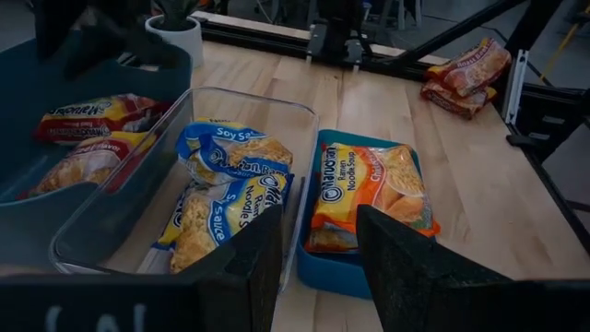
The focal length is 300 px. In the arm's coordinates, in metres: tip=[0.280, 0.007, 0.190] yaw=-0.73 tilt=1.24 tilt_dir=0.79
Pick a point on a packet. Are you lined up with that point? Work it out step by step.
Packet: at (228, 153)
Spot straight below the gripper: below the image
Gap right in the image ≈ -0.066 m
Gap up in the image ≈ 0.169 m
Image right, in the arm's axes = (cos(yaw), sin(yaw)) = (cos(-0.73), sin(-0.73)) = (0.745, -0.667)
Image up, in the arm's axes = (-sin(yaw), cos(yaw)) = (0.667, 0.745)
Move = gap right × image right + gap up × image up = -0.066 × (0.745, -0.667) + 0.169 × (0.667, 0.745) = (0.064, 0.170) m
Goal = tip + move = (0.280, 0.007) + (0.064, 0.170) = (0.344, 0.177) m
Length of the move = √(0.064² + 0.170²) = 0.182 m
Lined up (within 0.02 m)? 0.182 ≥ 0.02, so no
